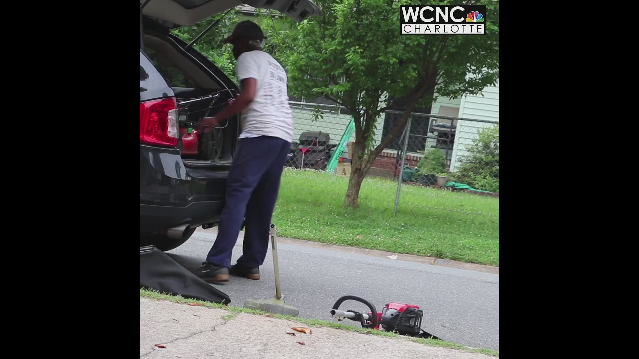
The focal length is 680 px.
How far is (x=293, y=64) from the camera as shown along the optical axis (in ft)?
30.9

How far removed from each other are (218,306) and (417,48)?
5.65 meters

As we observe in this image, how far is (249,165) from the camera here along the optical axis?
484cm

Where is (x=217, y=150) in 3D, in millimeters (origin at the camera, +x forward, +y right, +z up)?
(5230, -787, 225)

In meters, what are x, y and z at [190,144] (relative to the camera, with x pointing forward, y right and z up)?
(5.02, -0.96, 0.26)

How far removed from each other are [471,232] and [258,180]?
4980 mm

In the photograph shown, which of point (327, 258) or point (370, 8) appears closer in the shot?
point (327, 258)

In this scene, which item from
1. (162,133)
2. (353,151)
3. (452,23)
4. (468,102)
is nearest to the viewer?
(162,133)

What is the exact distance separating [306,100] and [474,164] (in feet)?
14.2

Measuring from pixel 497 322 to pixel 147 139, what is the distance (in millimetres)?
2644

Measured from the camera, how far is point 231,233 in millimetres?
4820

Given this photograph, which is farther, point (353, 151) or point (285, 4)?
point (353, 151)

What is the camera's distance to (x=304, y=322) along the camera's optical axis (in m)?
3.68

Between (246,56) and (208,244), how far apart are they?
2.69m

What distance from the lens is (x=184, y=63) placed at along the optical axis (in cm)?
537

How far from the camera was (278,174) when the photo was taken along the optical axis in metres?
5.11

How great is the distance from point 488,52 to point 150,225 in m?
5.93

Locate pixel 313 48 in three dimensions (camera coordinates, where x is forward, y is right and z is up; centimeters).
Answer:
(925, -9, 179)

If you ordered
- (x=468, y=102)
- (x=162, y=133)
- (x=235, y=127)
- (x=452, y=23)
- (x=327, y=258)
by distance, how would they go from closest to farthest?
(x=162, y=133) < (x=235, y=127) < (x=327, y=258) < (x=452, y=23) < (x=468, y=102)

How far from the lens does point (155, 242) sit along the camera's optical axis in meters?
5.59

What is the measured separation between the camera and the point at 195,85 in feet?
18.0

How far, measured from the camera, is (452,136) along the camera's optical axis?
11.8 meters

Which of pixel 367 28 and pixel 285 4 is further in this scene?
pixel 367 28
